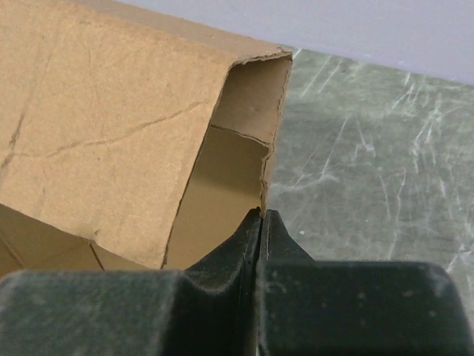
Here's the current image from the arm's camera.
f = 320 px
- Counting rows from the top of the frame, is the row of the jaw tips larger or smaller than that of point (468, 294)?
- smaller
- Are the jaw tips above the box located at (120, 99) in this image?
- no
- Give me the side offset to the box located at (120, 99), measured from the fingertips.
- 41 mm left
